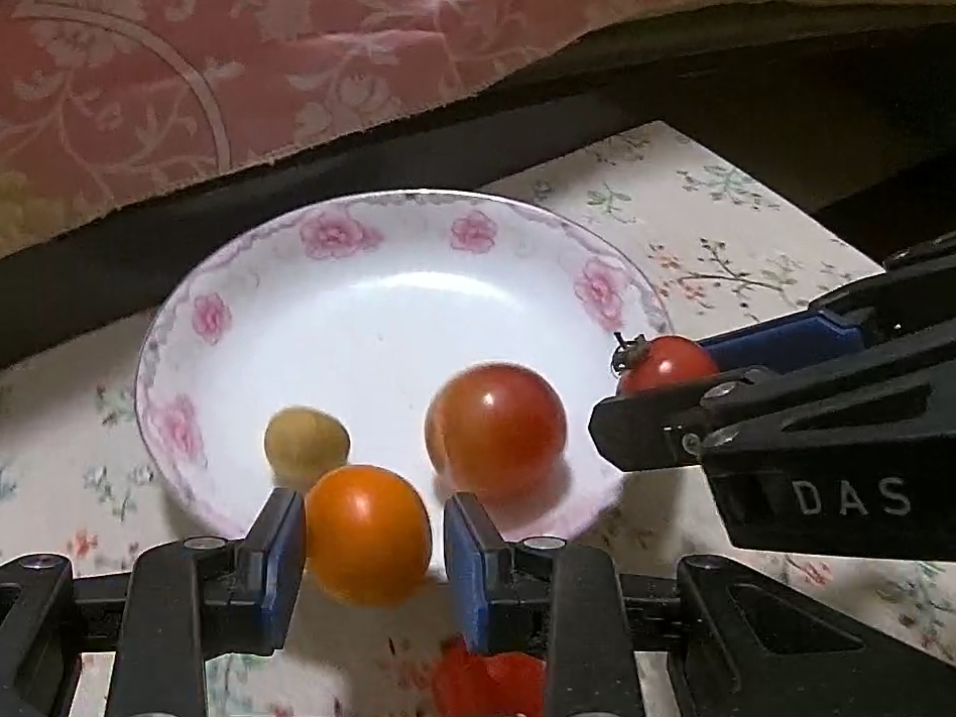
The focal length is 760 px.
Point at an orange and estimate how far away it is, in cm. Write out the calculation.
Position in the image: (367, 520)
Endpoints: (368, 466), (368, 605)
Size in pixels = 605 - 466 = 139 px
Actual size ≈ 2.5 cm
Depth = focal length * actual size / size in pixels = 760 * 2.5 / 139 = 13.7 cm
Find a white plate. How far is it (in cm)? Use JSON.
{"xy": [344, 307], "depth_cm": 29.1}
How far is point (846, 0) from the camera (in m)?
0.417
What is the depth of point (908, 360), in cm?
9.2
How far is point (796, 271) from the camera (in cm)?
29.7
